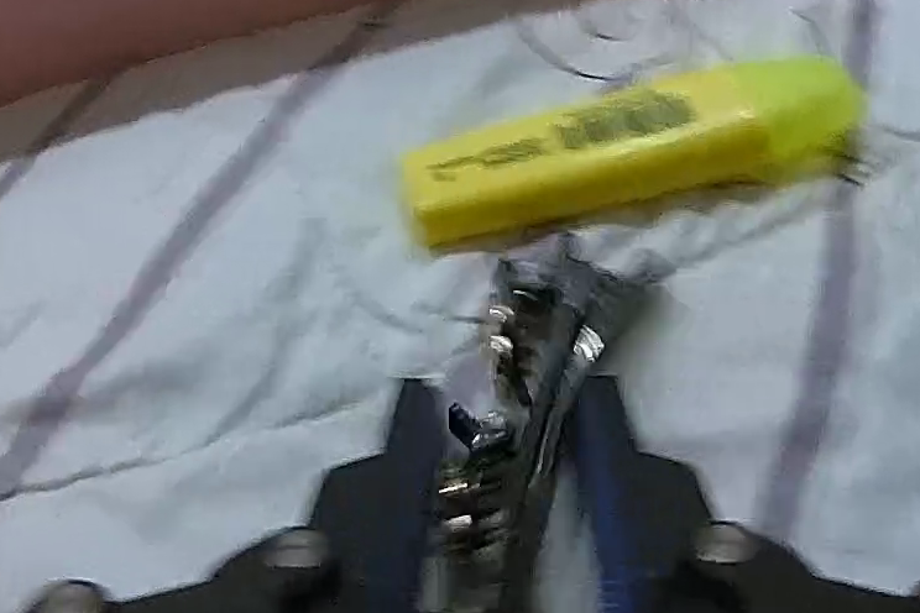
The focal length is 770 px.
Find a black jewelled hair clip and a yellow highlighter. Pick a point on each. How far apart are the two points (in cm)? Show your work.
Black jewelled hair clip: at (529, 368), depth ≈ 12.4 cm
Yellow highlighter: at (631, 148), depth ≈ 15.0 cm
Gap in the image plane ≈ 4.4 cm
Depth gap = 15.0 − 12.4 = 2.6 cm
Distance = √(gap in the image plane² + depth gap²) = √(4.4² + 2.6²) = 5.1 cm
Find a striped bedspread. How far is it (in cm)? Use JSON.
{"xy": [24, 331], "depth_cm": 13.4}
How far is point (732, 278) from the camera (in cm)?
14.2
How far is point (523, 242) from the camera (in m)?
0.149
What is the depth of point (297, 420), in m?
0.124
